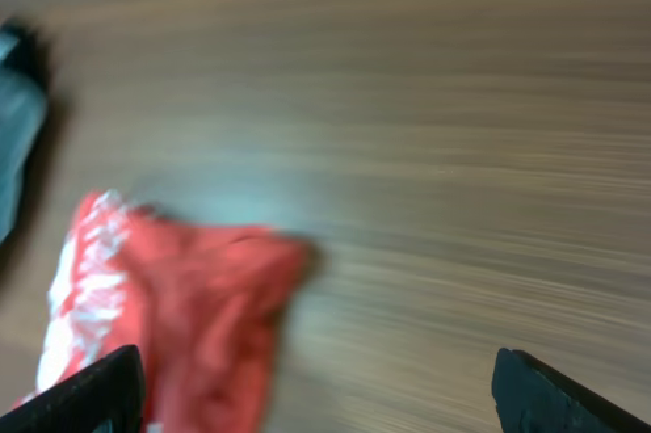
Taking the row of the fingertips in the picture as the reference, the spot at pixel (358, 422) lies below it.
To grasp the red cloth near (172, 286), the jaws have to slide left.
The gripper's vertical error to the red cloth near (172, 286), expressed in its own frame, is 10 cm down.
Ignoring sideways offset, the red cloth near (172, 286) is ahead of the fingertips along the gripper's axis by 17 cm.
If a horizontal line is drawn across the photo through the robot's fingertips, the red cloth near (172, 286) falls above it.
